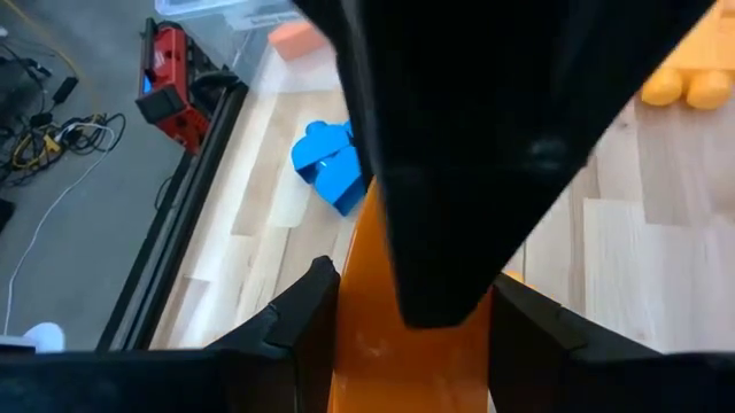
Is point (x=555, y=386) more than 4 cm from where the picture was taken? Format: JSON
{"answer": true}
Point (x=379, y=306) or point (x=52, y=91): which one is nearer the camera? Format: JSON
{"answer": "point (x=379, y=306)"}
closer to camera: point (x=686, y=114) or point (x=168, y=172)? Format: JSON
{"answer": "point (x=686, y=114)"}
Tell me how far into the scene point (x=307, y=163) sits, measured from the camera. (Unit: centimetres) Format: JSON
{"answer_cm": 38.3}
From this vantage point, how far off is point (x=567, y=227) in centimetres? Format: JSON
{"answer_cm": 30.9}
